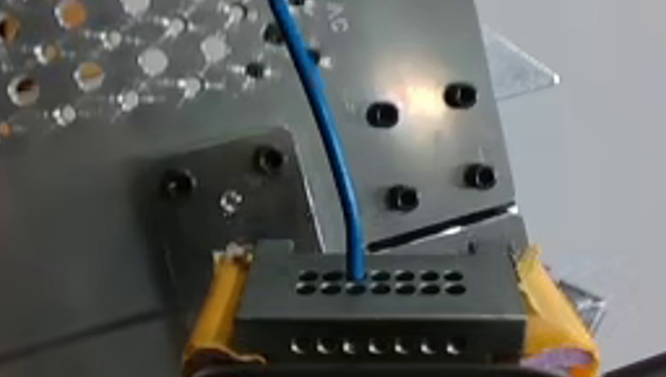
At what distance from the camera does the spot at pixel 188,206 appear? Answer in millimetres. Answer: Around 255 mm.
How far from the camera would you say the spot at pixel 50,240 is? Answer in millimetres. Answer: It's 252 mm away.
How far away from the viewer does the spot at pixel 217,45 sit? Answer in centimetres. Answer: Somewhere near 25.6 cm.
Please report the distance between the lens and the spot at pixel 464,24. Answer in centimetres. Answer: About 27.2 cm from the camera.
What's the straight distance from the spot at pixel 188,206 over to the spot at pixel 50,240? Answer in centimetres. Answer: Straight line: 4.4 cm.
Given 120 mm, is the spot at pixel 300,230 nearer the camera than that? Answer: no
